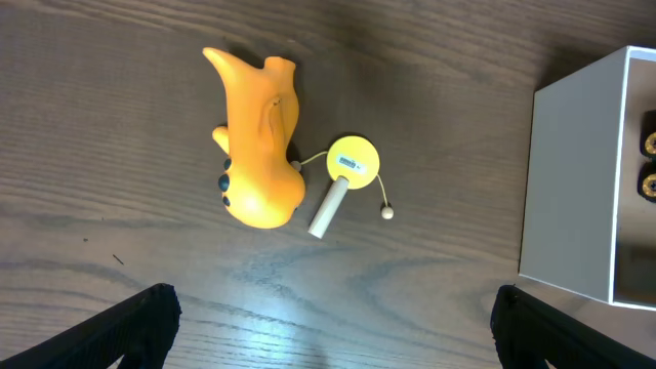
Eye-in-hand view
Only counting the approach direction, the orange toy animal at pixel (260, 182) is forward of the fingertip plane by 15.6 cm.
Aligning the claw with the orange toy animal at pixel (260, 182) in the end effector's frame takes 5.2 cm left and 3.7 cm down.
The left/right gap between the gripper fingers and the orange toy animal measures 5.2 cm left.
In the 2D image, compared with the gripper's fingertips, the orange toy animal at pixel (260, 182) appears higher.
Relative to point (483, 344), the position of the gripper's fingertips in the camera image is higher.
